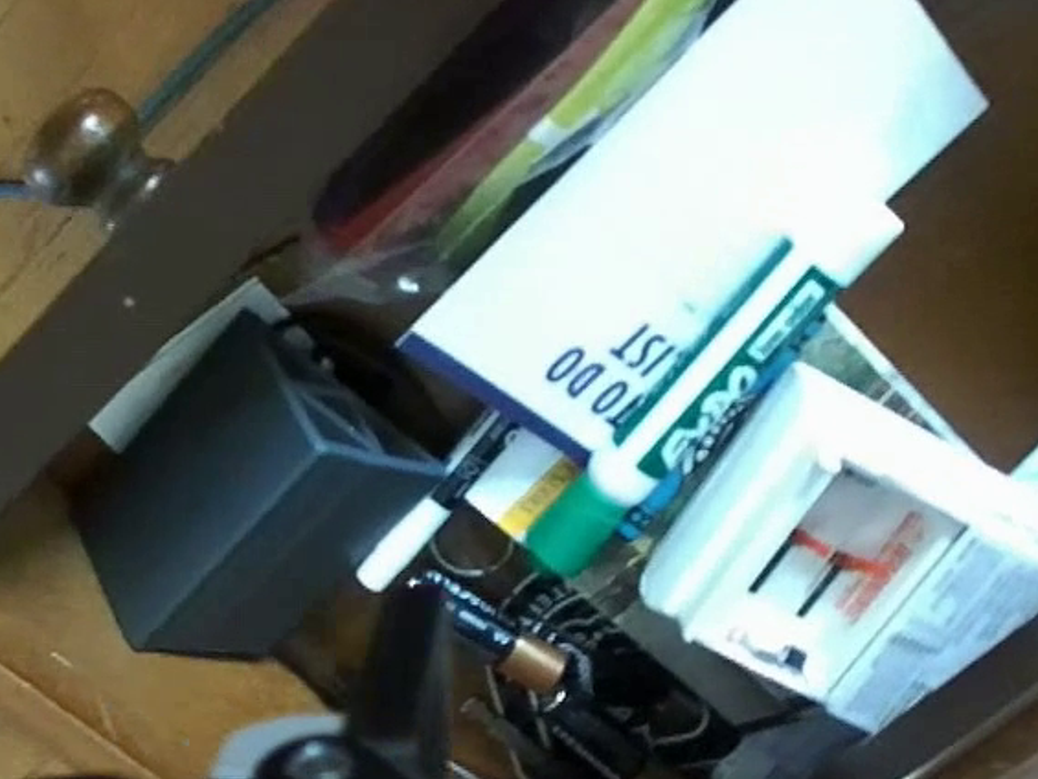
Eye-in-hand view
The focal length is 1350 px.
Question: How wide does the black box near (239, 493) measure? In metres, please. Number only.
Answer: 0.082

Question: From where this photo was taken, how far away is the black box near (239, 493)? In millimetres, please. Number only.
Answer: 307

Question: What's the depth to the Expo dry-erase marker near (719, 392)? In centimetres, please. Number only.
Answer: 31.8

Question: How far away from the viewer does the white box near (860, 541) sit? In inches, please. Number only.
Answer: 12.7

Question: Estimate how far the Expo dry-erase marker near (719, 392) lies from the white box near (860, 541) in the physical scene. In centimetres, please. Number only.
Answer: 4.9

